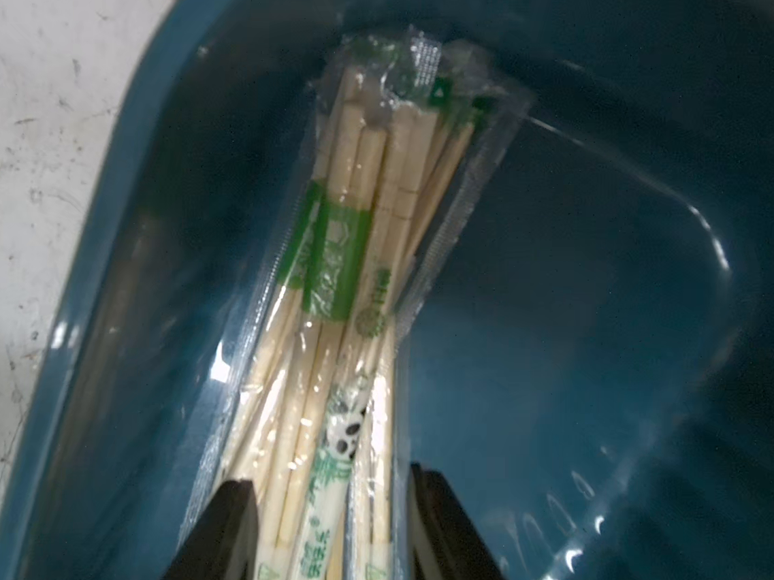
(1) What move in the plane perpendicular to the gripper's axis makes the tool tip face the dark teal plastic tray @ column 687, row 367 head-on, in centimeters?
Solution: 10.3 cm to the right and 0.0 cm up, then it's aligned.
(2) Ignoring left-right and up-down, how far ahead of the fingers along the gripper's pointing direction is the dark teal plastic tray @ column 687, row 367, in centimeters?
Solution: About 4.1 cm.
